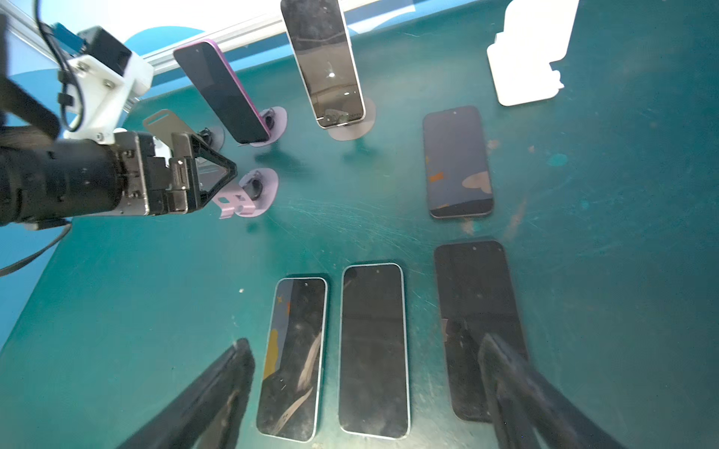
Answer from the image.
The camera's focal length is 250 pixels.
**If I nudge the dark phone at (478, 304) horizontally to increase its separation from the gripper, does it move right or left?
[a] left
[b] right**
[b] right

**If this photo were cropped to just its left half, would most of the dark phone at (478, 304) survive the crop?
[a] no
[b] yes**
[a] no

